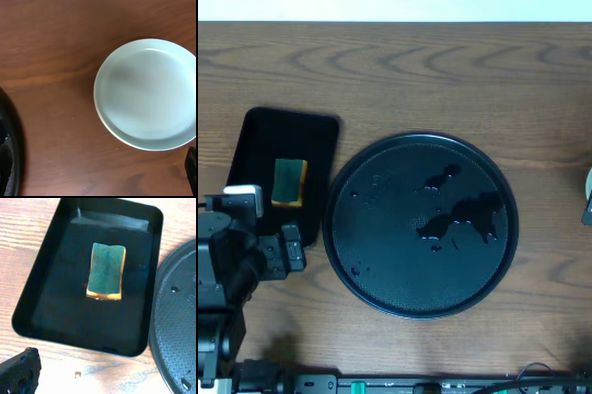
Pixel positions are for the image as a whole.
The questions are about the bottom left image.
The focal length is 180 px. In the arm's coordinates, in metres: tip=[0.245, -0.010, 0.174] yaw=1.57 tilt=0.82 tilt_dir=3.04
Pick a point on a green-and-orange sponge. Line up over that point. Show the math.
Green-and-orange sponge: at (106, 271)
Where the gripper would land: (108, 361)
Error right in the image ~ -0.011 m
Error up in the image ~ 0.137 m
Image right, in the arm's axes = (cos(yaw), sin(yaw)) = (cos(1.57), sin(1.57)) = (0.001, 1.000)
Image up, in the arm's axes = (-sin(yaw), cos(yaw)) = (-1.000, 0.001)
Move = error right * image right + error up * image up = -0.011 * (0.001, 1.000) + 0.137 * (-1.000, 0.001) = (-0.137, -0.011) m
Goal = tip + move = (0.245, -0.010) + (-0.137, -0.011) = (0.108, -0.021) m
Length of the move = sqrt((-0.137)**2 + (-0.011)**2) = 0.137 m
Lined up already (within 0.02 m)? 0.137 >= 0.02, so no
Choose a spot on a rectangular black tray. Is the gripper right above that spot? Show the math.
Rectangular black tray: at (46, 307)
Where the gripper would land: (108, 361)
Error right in the image ~ -0.105 m
Error up in the image ~ 0.081 m
Image right, in the arm's axes = (cos(yaw), sin(yaw)) = (cos(1.57), sin(1.57)) = (0.001, 1.000)
Image up, in the arm's axes = (-sin(yaw), cos(yaw)) = (-1.000, 0.001)
Move = error right * image right + error up * image up = -0.105 * (0.001, 1.000) + 0.081 * (-1.000, 0.001) = (-0.081, -0.105) m
Goal = tip + move = (0.245, -0.010) + (-0.081, -0.105) = (0.164, -0.115) m
Length of the move = sqrt((-0.081)**2 + (-0.105)**2) = 0.133 m
Lined up (within 0.02 m)? 0.133 >= 0.02, so no
